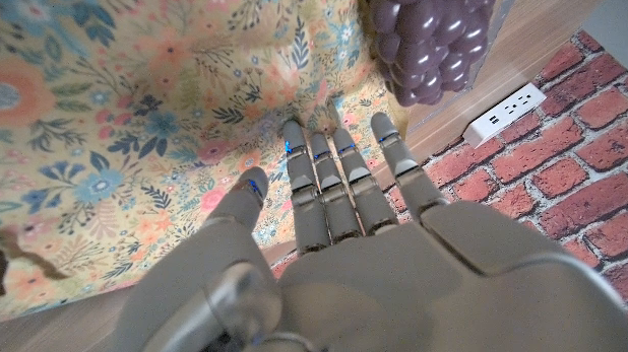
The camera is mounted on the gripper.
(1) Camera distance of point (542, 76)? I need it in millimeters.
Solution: 540 millimeters
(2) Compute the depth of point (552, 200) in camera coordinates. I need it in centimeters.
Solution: 49.3 centimeters
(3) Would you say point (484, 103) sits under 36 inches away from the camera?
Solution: yes
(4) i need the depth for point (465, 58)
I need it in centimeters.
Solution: 14.2 centimeters
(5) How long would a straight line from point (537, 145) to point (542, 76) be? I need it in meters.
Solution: 0.154 meters
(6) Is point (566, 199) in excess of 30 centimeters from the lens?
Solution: yes
